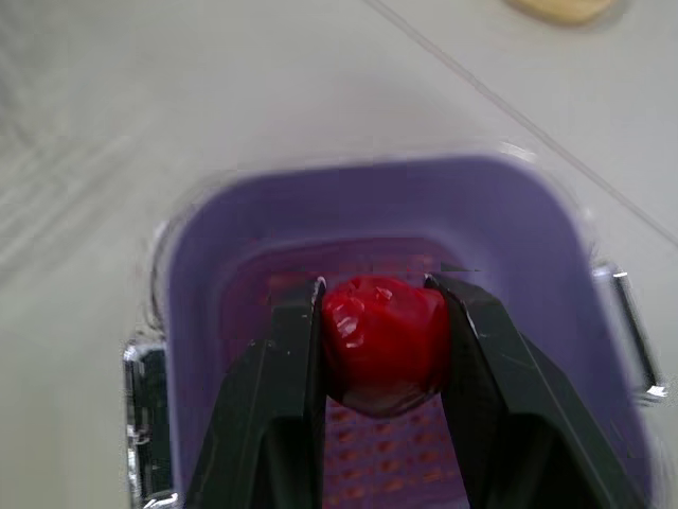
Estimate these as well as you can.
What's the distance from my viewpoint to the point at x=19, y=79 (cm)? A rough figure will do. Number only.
21
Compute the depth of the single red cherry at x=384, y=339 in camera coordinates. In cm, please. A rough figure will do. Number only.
7
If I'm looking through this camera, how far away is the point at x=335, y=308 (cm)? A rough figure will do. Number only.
8
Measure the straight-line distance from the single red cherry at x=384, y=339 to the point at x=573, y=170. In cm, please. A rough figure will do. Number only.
23
